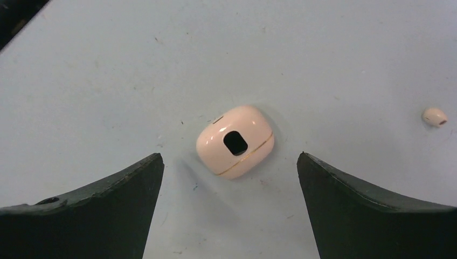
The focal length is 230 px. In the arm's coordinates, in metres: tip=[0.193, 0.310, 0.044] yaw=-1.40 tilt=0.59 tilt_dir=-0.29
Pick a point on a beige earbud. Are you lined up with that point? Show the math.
Beige earbud: at (235, 141)
Where the gripper would land: (225, 150)
Error right in the picture ≈ 0.009 m
Error up in the picture ≈ 0.004 m
Picture right, in the arm's axes = (cos(yaw), sin(yaw)) = (cos(-1.40), sin(-1.40)) = (0.170, -0.985)
Picture up, in the arm's axes = (-sin(yaw), cos(yaw)) = (0.985, 0.170)
Move = error right × picture right + error up × picture up = 0.009 × (0.170, -0.985) + 0.004 × (0.985, 0.170) = (0.005, -0.008) m
Target = tip + move = (0.193, 0.310) + (0.005, -0.008) = (0.198, 0.302) m
Length of the move = √(0.005² + (-0.008)²) = 0.009 m
Lined up (within 0.02 m)? 0.009 < 0.02, so yes
